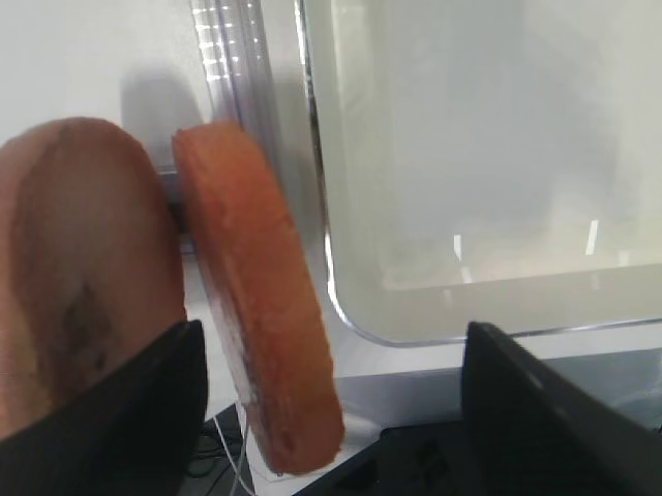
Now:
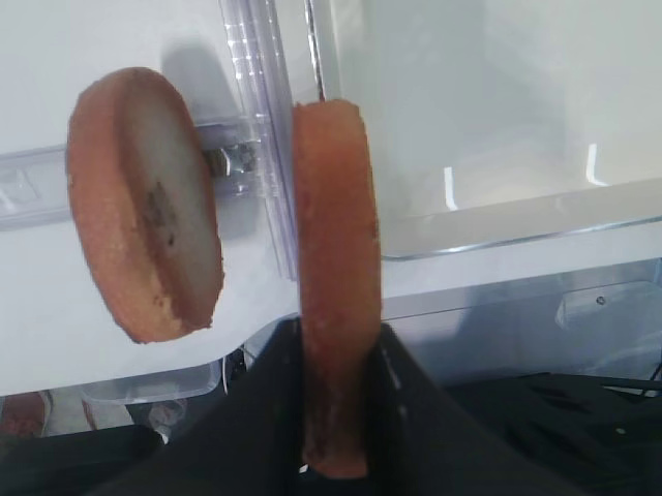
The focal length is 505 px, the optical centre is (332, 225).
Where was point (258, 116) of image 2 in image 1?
hidden
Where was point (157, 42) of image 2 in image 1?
[116, 69]
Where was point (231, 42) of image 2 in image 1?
[209, 75]
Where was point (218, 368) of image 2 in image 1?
hidden
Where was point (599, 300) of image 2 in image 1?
hidden
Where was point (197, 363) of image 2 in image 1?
hidden
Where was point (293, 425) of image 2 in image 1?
on the gripper
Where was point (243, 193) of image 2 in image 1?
hidden
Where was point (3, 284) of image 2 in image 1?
out of view
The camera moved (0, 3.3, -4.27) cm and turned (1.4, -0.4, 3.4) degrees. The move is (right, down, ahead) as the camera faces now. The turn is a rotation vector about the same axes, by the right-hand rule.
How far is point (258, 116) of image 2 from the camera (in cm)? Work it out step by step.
Same point in image 1: hidden, so can't triangulate
Depth by eye: about 22.5 cm
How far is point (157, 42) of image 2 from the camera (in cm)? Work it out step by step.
Same point in image 1: (116, 69)
Lens distortion: small
Without the rotation = (116, 69) rotated by (-1.4, 0.4, -3.4) degrees = (113, 96)
Disparity in y = 96 - 42 = 54 px
Pixels from centre = 96 - 225 = -129 px
Depth = (focal length * move down - pixels from centre * move ahead) / disparity = (505 * 3.3 - (-129) * (-4.27)) / 54 = (1666.5 - 550.83) / 54 = 1115.67 / 54 = 20.7 cm
